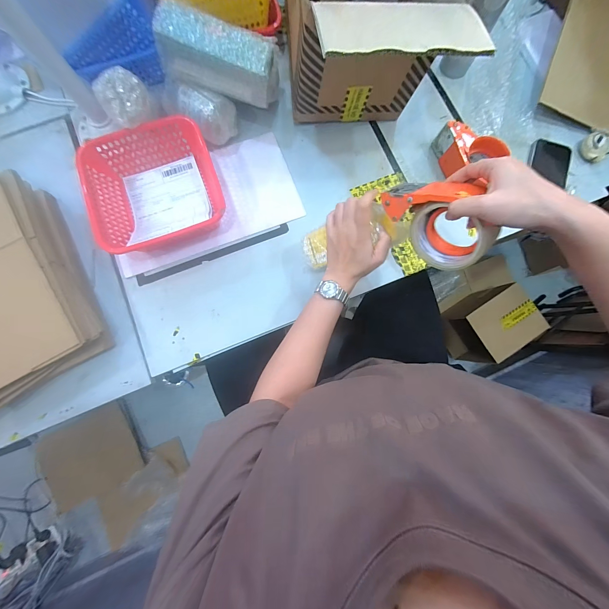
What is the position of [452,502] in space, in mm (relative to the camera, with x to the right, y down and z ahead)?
(83, 111, 151)

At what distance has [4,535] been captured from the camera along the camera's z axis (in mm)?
1085

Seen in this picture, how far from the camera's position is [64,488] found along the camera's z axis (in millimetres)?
1104

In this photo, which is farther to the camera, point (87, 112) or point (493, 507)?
point (87, 112)

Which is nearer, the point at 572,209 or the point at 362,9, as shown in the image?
the point at 572,209

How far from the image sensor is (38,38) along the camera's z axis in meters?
0.421

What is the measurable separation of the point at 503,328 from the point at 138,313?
3.726 ft

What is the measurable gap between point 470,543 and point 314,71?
604 millimetres

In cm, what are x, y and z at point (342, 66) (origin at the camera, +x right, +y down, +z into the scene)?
(6.4, -39.6, 44.8)

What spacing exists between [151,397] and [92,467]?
13.80 inches

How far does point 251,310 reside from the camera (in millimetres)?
534

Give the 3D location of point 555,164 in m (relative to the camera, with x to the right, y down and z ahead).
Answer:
(0.533, -0.297, 0.573)

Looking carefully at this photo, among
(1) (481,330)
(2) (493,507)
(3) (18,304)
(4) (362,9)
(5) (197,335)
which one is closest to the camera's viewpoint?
(2) (493,507)

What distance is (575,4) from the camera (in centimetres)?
55.7

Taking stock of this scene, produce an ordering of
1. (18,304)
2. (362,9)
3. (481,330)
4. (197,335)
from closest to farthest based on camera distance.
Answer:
(362,9)
(197,335)
(18,304)
(481,330)

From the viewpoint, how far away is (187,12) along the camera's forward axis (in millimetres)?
448

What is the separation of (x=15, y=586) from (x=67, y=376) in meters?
1.270

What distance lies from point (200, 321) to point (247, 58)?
0.465 metres

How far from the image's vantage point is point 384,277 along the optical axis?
53.6 centimetres

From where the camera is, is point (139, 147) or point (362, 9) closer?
point (362, 9)

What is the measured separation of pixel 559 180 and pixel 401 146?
33.8 centimetres

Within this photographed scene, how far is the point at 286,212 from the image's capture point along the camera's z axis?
21.96 inches

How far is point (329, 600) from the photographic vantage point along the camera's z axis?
135 millimetres
